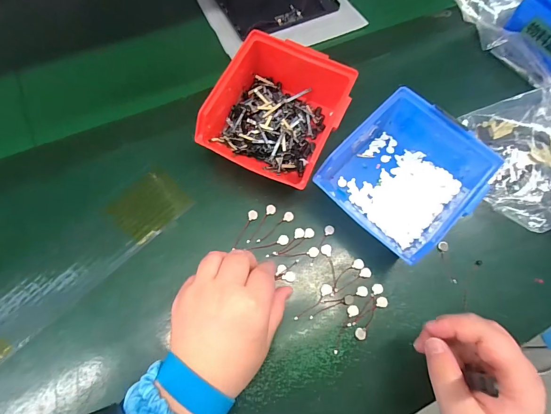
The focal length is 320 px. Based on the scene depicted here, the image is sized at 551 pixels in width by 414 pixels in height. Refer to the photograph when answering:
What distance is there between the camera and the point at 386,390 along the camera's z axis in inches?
11.12

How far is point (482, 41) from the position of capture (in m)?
0.418

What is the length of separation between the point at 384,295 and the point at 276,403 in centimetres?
13.9

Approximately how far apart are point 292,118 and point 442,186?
181 millimetres

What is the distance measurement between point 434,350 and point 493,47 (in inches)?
15.63

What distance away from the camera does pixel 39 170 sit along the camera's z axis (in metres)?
0.333

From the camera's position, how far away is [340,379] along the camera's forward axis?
283 millimetres

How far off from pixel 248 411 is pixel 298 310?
3.65 inches

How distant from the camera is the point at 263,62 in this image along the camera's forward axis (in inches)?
13.98

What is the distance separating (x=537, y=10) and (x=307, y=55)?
0.294 m

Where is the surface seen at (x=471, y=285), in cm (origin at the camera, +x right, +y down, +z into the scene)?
(19.6, 7.8, 31.9)

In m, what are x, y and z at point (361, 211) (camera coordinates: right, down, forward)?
(0.091, 0.005, 0.335)

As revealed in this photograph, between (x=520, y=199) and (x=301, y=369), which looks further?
(x=520, y=199)

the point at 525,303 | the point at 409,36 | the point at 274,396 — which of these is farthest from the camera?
the point at 409,36

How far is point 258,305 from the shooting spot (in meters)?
0.233

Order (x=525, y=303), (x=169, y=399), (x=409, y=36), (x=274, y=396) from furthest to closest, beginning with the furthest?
(x=409, y=36)
(x=525, y=303)
(x=274, y=396)
(x=169, y=399)

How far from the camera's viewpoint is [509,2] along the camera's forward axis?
1.464ft

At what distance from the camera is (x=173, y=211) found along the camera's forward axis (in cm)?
33.1

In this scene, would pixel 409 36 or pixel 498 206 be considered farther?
pixel 409 36

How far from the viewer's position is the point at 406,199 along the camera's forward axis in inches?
13.44

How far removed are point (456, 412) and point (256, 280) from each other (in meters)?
0.159

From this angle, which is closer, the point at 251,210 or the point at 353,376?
the point at 353,376

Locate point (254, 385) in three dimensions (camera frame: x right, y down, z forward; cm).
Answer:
(-1.9, 15.4, 27.7)
